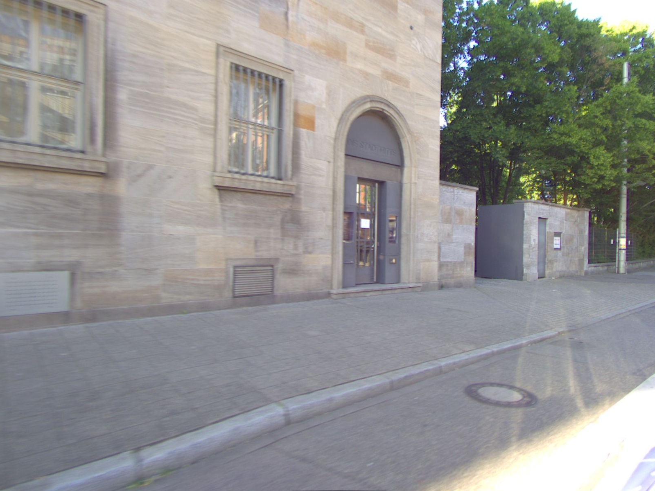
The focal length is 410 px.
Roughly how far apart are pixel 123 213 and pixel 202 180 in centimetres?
137

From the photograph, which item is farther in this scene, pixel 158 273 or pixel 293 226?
pixel 293 226

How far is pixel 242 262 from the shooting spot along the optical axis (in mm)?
7590

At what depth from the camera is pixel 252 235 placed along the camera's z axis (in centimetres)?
771

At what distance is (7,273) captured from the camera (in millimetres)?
5478

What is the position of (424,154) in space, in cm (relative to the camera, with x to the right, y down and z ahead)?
(264, -236, 1090)

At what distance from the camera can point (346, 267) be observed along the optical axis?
9448mm

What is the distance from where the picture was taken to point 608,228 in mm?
22708

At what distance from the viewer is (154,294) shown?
21.8 feet

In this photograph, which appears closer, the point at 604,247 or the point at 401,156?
the point at 401,156

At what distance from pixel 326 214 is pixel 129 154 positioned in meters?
3.96

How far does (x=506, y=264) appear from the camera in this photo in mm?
16525

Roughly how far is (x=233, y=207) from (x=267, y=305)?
1855 mm

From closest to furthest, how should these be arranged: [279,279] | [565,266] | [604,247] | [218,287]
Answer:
[218,287] → [279,279] → [565,266] → [604,247]

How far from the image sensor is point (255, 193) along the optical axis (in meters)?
7.74

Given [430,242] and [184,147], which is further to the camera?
[430,242]

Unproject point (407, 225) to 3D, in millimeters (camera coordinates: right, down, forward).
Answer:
(2120, -517, 10604)

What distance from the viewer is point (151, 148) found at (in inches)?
258

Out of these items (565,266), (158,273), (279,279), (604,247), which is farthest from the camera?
(604,247)

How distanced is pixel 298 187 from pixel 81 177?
150 inches

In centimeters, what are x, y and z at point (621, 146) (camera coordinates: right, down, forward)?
(1442, -466, 1940)

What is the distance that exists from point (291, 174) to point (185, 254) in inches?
102

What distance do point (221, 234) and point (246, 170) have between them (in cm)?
121
